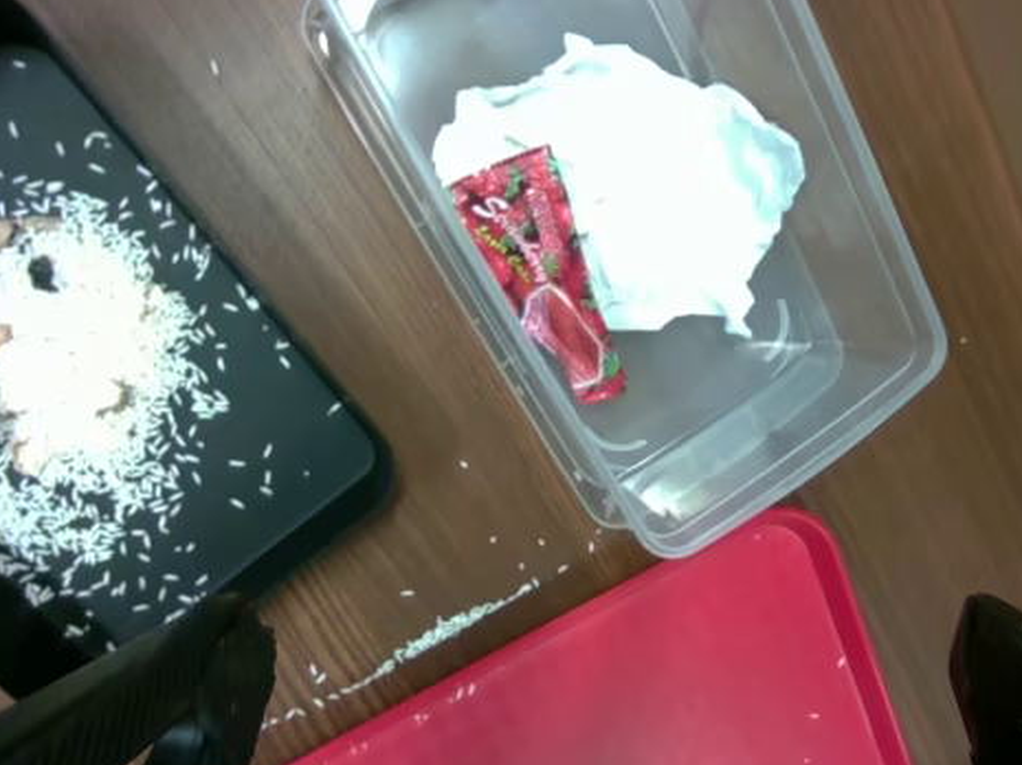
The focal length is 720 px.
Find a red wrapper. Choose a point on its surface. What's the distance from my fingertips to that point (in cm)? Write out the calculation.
Where the fingertips would meet: pixel (605, 632), depth ≈ 9.5 cm
Red wrapper: pixel (511, 198), depth ≈ 35.1 cm
Forward = object depth - fingertip depth = 35.1 - 9.5 = 25.6 cm
Right of the fingertips ≈ -4.9 cm
Down from the fingertips ≈ -12.3 cm
Distance = √(forward² + right² + down²) = √(25.6² + (-4.9)² + (-12.3)²) = 28.8 cm
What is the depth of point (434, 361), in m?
0.384
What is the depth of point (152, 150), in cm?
33.8
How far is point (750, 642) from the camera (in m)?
0.453
